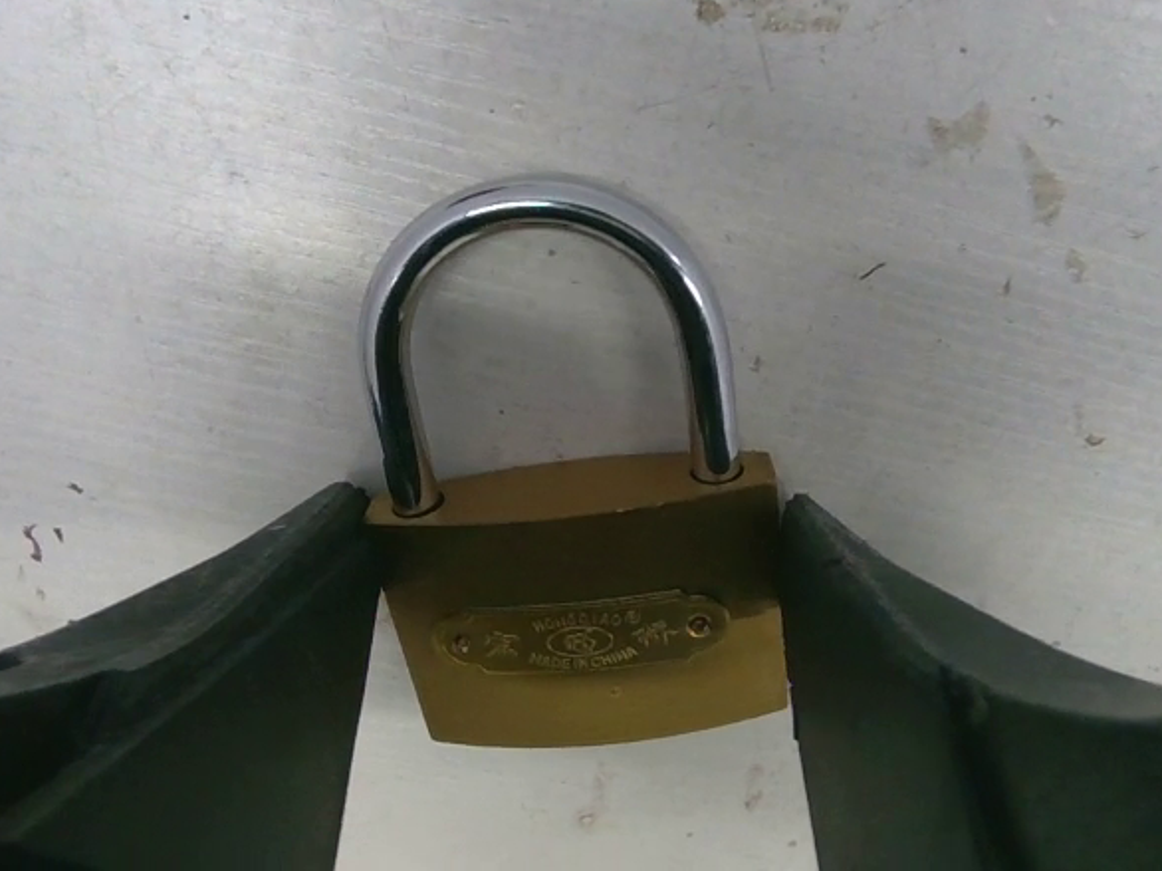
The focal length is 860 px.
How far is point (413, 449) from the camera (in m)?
0.138
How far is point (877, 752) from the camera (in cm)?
8.4
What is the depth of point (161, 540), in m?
0.156
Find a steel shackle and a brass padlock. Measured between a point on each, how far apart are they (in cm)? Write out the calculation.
Steel shackle: pixel (530, 201), depth ≈ 12.5 cm
Brass padlock: pixel (581, 598), depth ≈ 14.1 cm
Difference across the image ≈ 6.2 cm
Depth difference = 14.1 − 12.5 = 1.6 cm
Total distance = √(difference across the image² + depth difference²) = √(6.2² + 1.6²) = 6.4 cm
